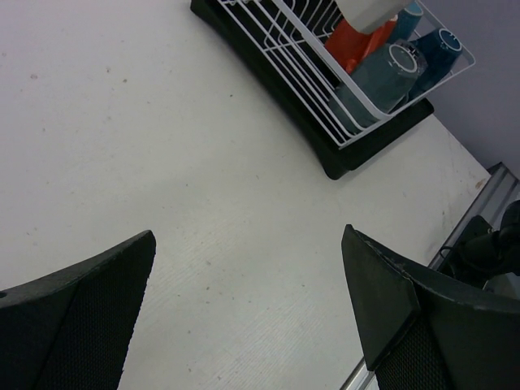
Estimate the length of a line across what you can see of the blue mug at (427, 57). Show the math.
Physical span ≈ 7.8 cm
Edges: (417, 39), (441, 80)
Apparent span = √((441 − 417)² + (80 − 39)²) = 48 px
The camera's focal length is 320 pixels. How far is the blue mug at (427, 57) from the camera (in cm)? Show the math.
Depth = focal length × physical span ÷ apparent span = 320 × 7.8 ÷ 48 = 52.0 cm
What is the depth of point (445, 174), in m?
0.617
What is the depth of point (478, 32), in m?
0.608
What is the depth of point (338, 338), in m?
0.396
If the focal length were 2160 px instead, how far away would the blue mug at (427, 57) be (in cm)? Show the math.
Depth = focal length × physical span ÷ apparent span = 2160 × 7.8 ÷ 48 = 351.0 cm
